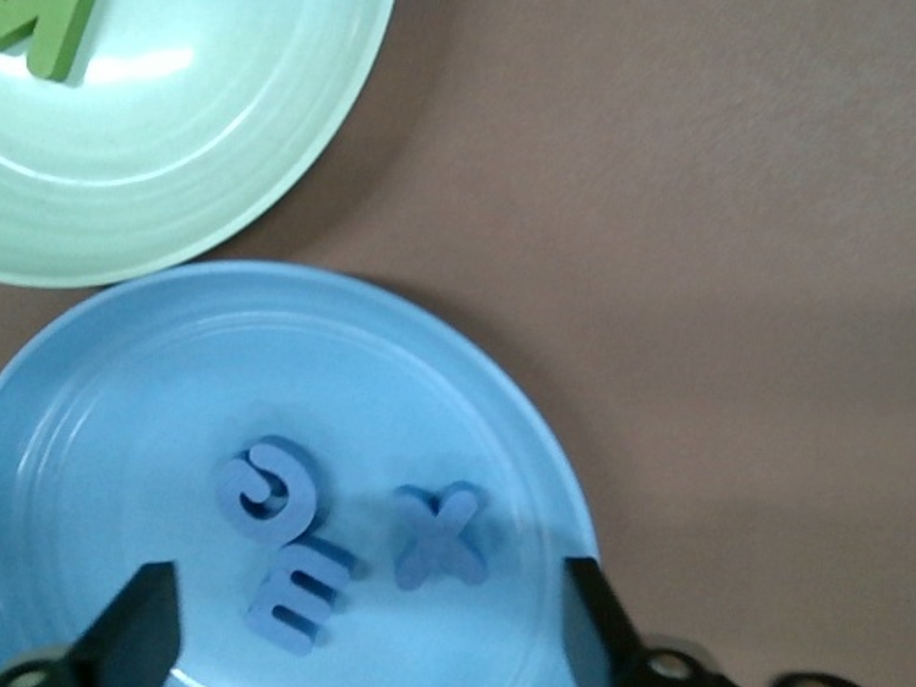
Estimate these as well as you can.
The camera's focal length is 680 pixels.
does the gripper need to shift right to line up with the green letter located at x=9, y=11
Yes or no? no
What lateral and vertical jog brings the TCP onto the line toward the green plate located at x=235, y=25 (metres)? left by 0.042 metres, up by 0.142 metres
What planar nudge makes the fingers point straight at the blue plate located at x=99, y=444 (metres)? left by 0.090 metres, up by 0.015 metres
Distance the end effector must still advance to draw level with the blue plate located at x=99, y=444 (metres)? approximately 0.055 metres
What is the remaining forward travel for the fingers to reach the green letter located at x=9, y=11 (metres)? approximately 0.055 metres
